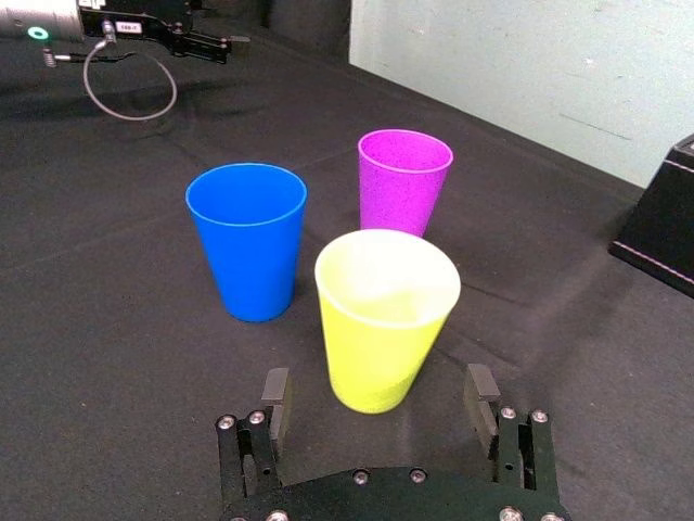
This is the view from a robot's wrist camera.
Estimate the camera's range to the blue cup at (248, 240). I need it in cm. 21.5 cm
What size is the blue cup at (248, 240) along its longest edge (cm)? 9.6 cm
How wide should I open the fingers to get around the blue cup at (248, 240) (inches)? 2.1 in
